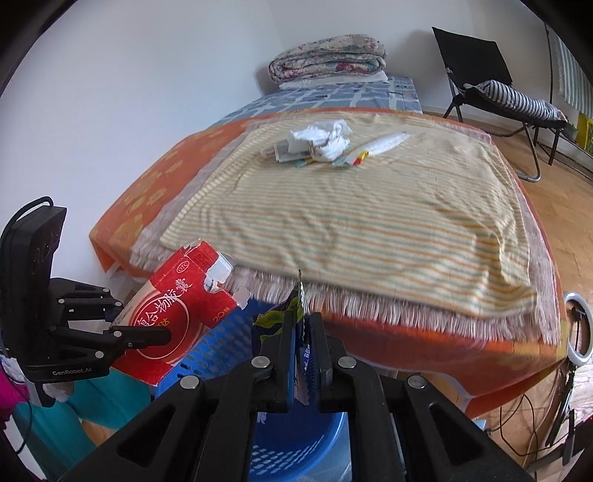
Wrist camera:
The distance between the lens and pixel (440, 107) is 123.2cm.
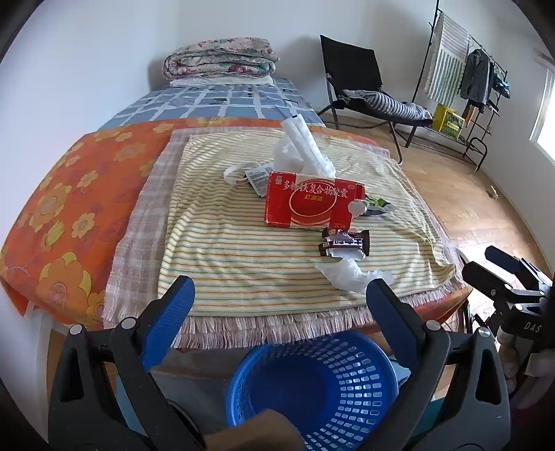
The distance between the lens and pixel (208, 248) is 28.3cm.
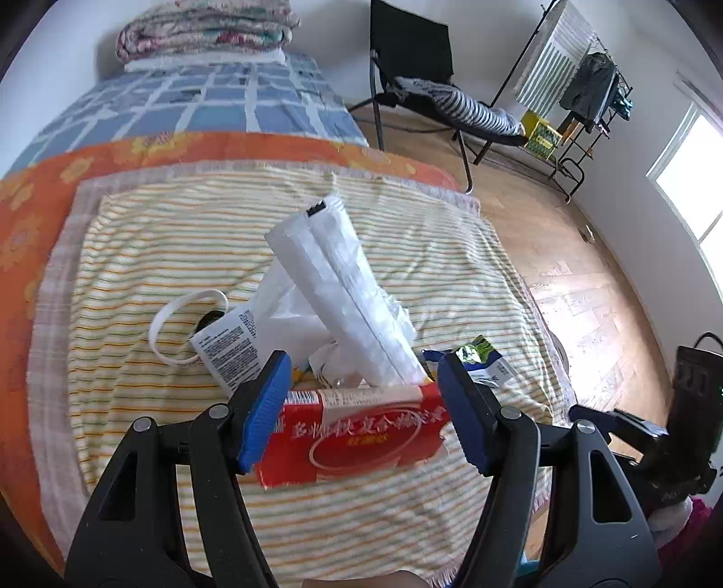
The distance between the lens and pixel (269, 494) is 14.7cm.
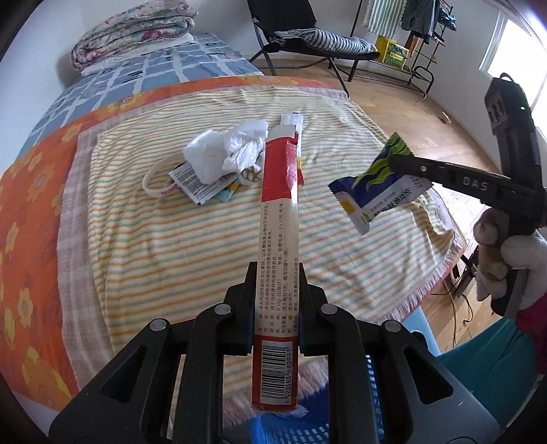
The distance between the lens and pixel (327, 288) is 21.0cm.
